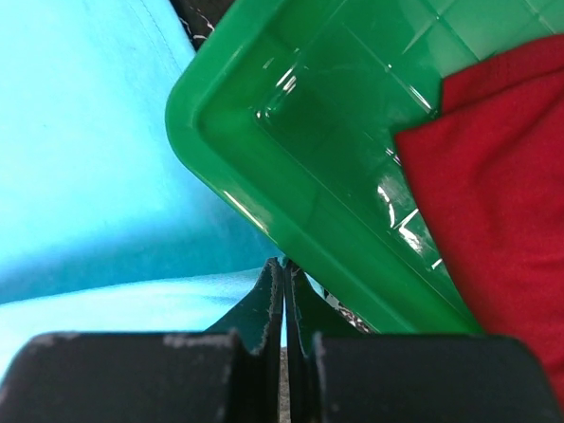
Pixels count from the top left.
(1) Using depth, how far is point 255,326 from point 324,215? Round it.
Solution: approximately 8 cm
(2) Does point 463,12 appear deeper in the image than point 255,326?
Solution: yep
(3) Which object, point 309,52 or point 168,164, has more distance to the camera?
Solution: point 168,164
(4) Tell me the distance from the viewpoint to point 401,53. Round it.
Solution: approximately 16 cm
(5) How far off is point 324,215 from whoever took this picture? Round it.
Solution: approximately 16 cm
(6) How far into the scene is point 563,342, counting from the camera? Round it.
Solution: approximately 16 cm
(7) For the log: distance between point 168,164 and point 463,12? Round it.
Solution: approximately 15 cm
